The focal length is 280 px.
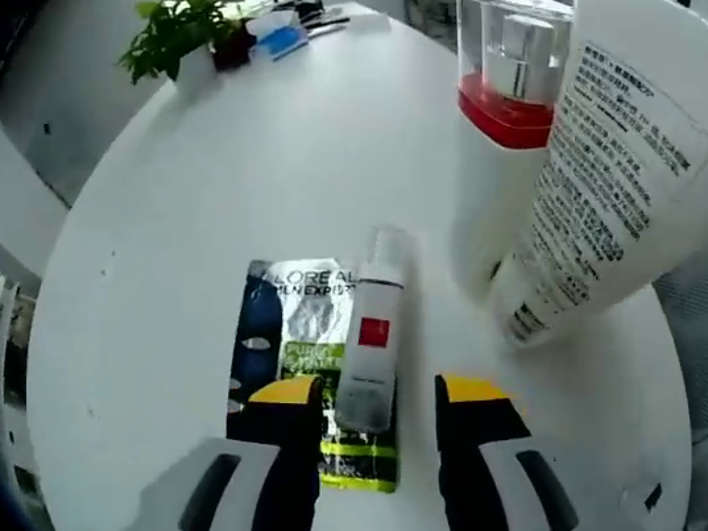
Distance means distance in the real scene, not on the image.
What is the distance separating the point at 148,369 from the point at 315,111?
360 mm

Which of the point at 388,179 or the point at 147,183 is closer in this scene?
the point at 388,179

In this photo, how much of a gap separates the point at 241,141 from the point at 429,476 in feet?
1.348

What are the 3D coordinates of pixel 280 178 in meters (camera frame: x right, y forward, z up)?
(-0.077, 0.271, 0.089)

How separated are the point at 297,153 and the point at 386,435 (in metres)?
0.279

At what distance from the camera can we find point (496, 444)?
0.197ft

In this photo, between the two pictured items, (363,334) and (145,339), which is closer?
(363,334)

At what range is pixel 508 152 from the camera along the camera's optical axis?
0.074 m

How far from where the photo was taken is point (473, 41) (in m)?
0.061

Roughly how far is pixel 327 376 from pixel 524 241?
13.4cm

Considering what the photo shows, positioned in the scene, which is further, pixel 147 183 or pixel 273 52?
pixel 273 52

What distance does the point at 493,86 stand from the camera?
2.62 inches

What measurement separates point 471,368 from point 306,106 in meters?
0.374

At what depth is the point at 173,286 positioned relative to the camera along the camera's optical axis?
23.5cm

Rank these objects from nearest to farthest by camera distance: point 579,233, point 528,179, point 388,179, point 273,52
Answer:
1. point 579,233
2. point 528,179
3. point 388,179
4. point 273,52

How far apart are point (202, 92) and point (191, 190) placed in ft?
1.608

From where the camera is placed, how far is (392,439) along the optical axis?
13.9 centimetres

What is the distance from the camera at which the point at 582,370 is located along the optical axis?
126 millimetres

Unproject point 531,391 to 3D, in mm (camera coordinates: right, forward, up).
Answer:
(107, 132, -78)

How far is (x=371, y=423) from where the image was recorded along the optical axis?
0.407ft

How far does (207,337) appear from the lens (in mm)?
199

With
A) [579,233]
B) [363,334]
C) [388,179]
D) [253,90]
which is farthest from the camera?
[253,90]

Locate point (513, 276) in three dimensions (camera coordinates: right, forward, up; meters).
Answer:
(0.063, 0.098, -0.005)
